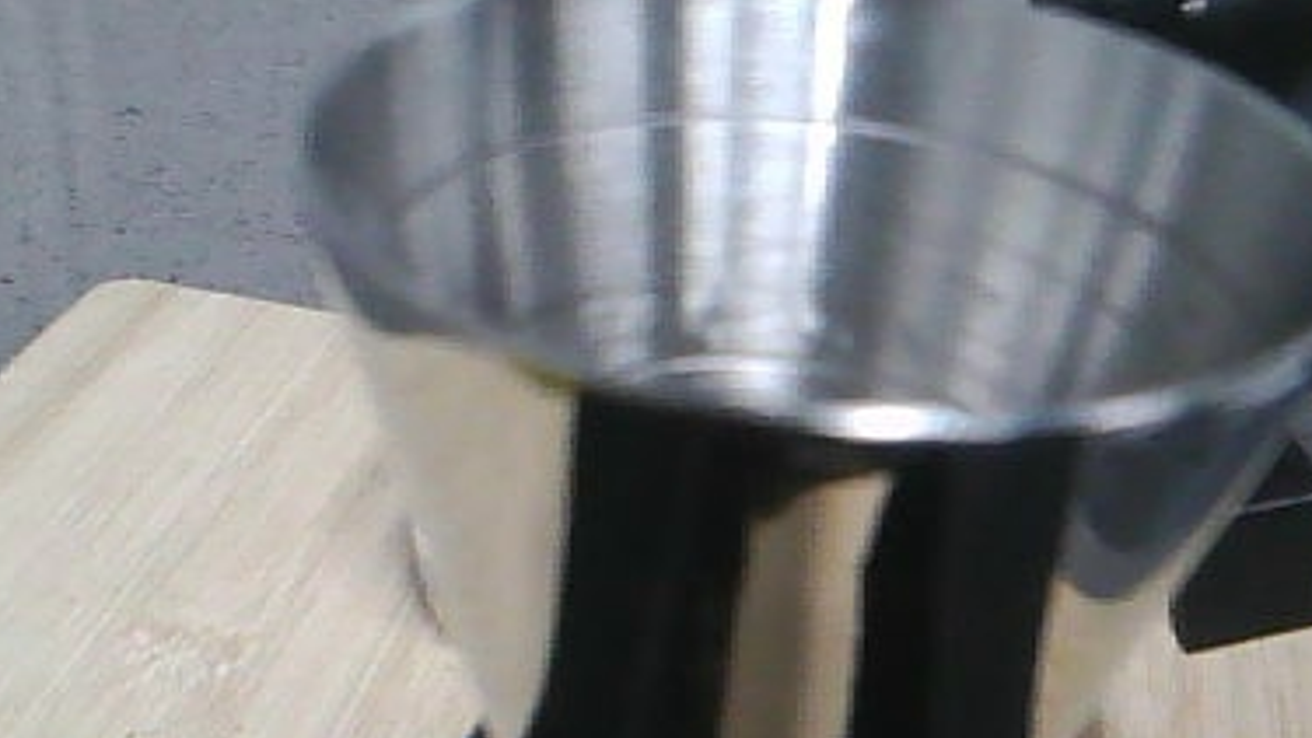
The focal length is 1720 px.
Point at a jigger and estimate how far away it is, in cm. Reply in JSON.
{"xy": [848, 330], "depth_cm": 9.9}
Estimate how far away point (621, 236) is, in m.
0.097
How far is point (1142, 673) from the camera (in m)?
0.281
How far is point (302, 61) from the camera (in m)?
0.513
